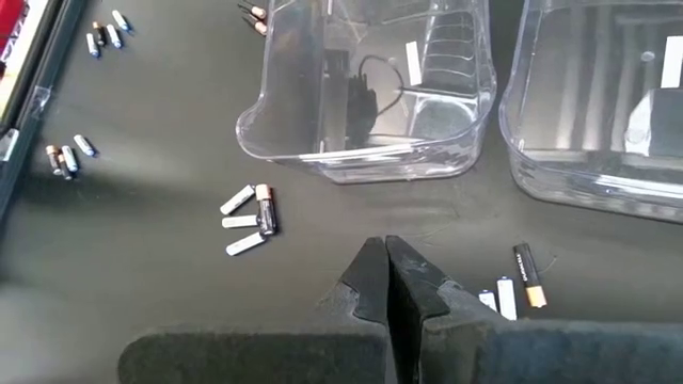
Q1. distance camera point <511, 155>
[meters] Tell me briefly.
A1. From the lens, point <511, 155> is about 0.271m away.

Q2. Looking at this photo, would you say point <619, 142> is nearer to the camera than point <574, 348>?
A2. no

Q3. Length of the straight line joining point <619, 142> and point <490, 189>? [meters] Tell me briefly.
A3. Measured point to point, point <619, 142> and point <490, 189> are 0.093m apart.

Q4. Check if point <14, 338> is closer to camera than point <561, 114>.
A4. no

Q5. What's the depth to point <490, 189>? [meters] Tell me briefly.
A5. Seen from the camera, point <490, 189> lies at a depth of 0.274m.

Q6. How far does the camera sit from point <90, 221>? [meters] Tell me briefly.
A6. Seen from the camera, point <90, 221> lies at a depth of 0.446m.

